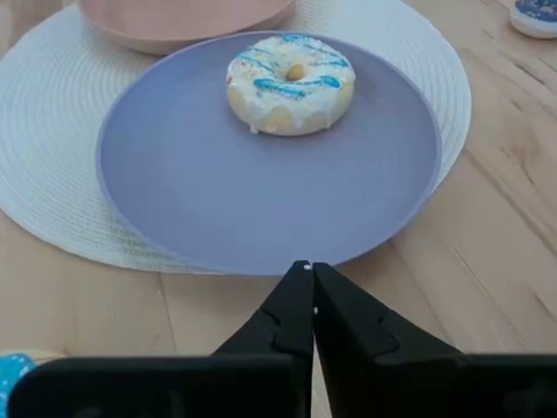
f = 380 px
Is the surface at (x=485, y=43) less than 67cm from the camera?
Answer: Yep.
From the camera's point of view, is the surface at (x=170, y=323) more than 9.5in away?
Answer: Nope.
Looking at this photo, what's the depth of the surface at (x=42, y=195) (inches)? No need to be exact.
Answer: 9
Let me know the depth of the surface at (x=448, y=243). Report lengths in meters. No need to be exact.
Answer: 0.20
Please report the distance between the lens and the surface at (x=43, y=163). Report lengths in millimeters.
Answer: 236
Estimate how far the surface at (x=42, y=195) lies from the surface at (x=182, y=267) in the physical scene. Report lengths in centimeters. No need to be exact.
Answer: 10
